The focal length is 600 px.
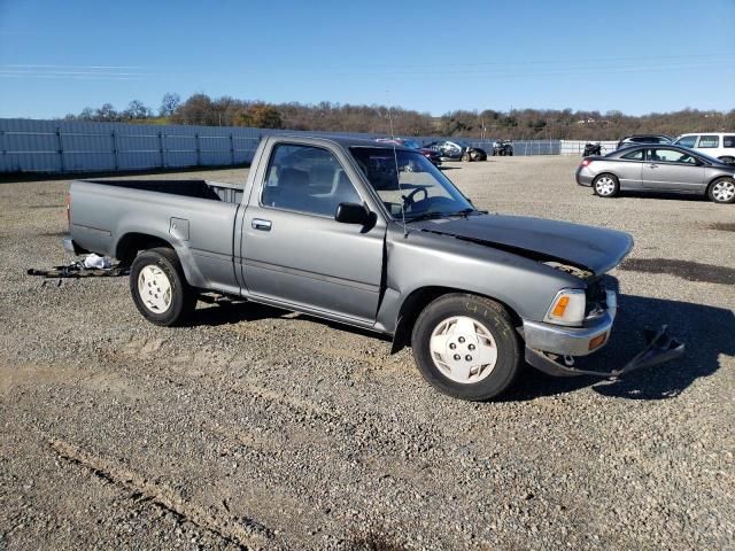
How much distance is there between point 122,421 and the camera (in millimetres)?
3789

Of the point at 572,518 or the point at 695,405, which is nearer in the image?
the point at 572,518

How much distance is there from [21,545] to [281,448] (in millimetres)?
1363

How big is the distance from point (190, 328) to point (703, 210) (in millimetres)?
13626

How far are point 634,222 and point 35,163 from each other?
25969mm

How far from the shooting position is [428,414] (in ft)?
13.0

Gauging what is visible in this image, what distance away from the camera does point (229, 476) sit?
3.20m

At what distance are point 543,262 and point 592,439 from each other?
3.89 ft

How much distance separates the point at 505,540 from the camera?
9.05 feet

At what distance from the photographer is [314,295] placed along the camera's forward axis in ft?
15.3

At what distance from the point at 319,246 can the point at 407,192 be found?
85 centimetres

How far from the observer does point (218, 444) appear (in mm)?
3527

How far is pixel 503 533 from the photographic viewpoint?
110 inches

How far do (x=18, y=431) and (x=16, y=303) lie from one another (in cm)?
317

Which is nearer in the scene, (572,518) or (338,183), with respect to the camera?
(572,518)

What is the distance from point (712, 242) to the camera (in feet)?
34.1

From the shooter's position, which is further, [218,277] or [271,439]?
[218,277]

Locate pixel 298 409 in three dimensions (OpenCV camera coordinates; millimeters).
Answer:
(-466, 898, 4008)

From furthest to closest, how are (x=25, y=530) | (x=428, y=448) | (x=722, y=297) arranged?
(x=722, y=297)
(x=428, y=448)
(x=25, y=530)

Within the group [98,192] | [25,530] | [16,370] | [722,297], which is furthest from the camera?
[722,297]

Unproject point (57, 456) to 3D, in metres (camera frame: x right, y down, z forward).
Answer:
(-1.75, 1.02, 3.37)

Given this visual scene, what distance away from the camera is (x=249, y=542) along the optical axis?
2.69 metres

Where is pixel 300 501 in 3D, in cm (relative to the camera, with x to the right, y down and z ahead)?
(-34, 114, 301)
